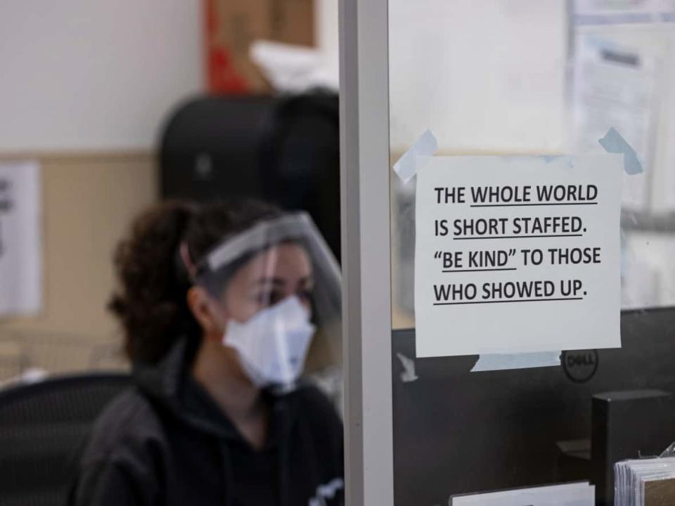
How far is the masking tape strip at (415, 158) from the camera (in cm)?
179.7
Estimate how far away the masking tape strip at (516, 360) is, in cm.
184.2
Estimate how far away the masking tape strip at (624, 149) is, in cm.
186.8
